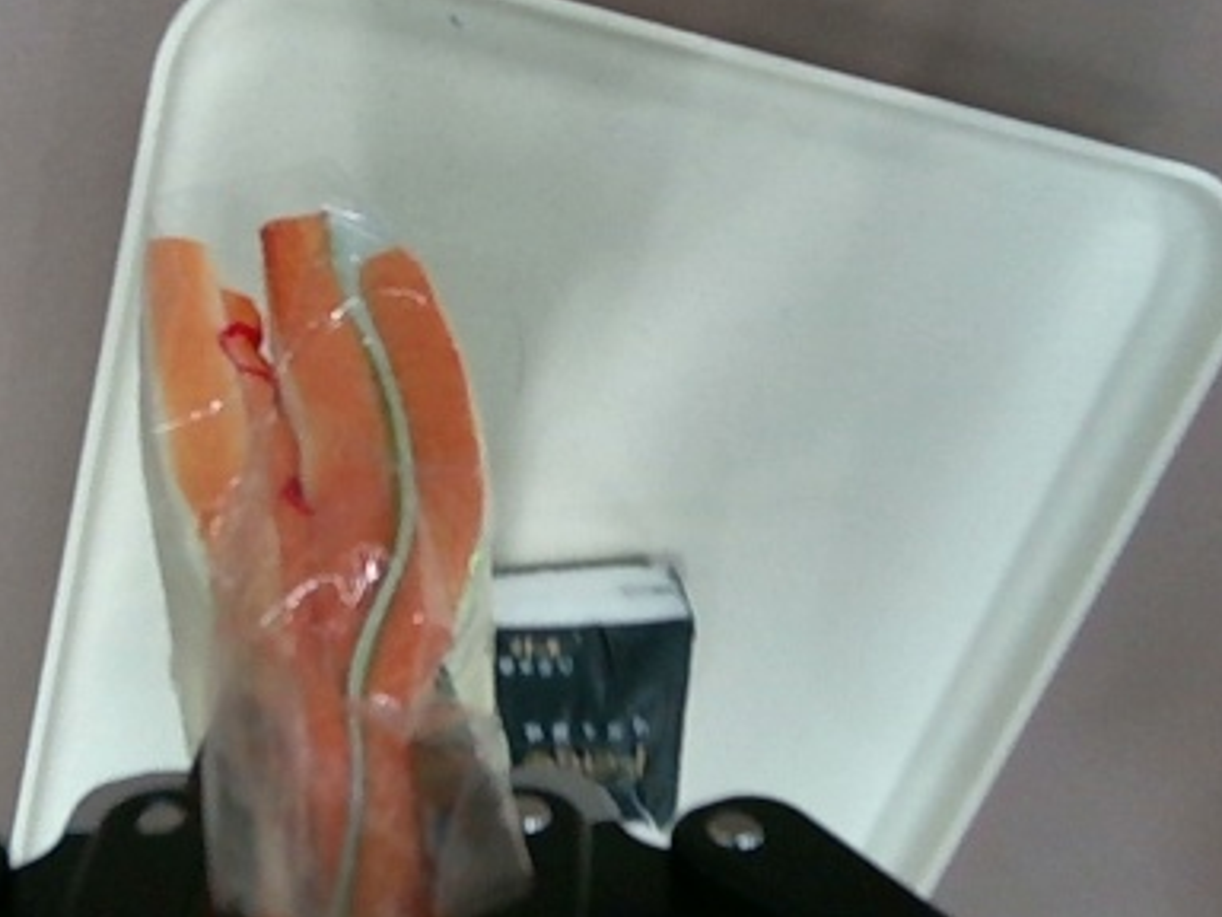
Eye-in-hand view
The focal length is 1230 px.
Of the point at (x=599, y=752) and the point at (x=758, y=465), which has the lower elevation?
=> point at (x=758, y=465)
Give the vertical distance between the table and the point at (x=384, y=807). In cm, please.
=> 18.4
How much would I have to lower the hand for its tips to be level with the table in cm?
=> 13.6
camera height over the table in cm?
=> 25.9
